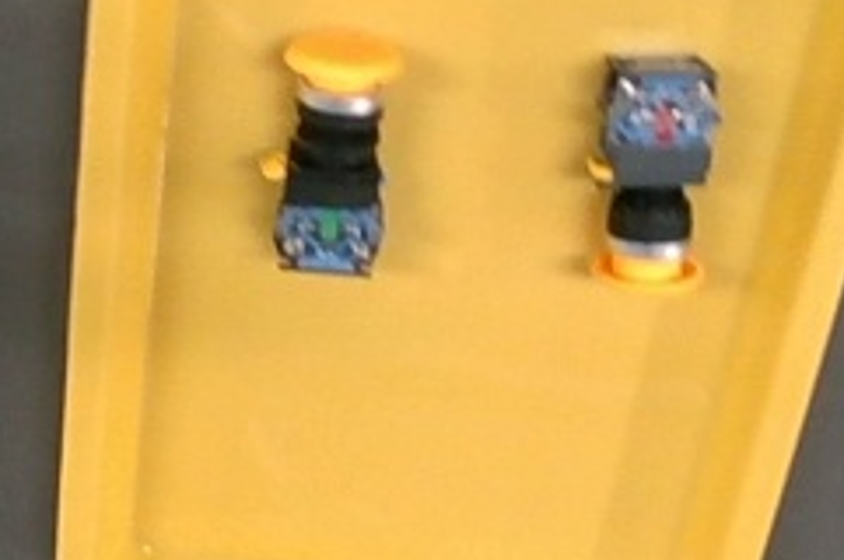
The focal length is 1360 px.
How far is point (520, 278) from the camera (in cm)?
50.0
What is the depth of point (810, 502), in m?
0.534
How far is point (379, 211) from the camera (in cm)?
46.7
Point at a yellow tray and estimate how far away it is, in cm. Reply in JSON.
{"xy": [471, 467], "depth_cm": 53.2}
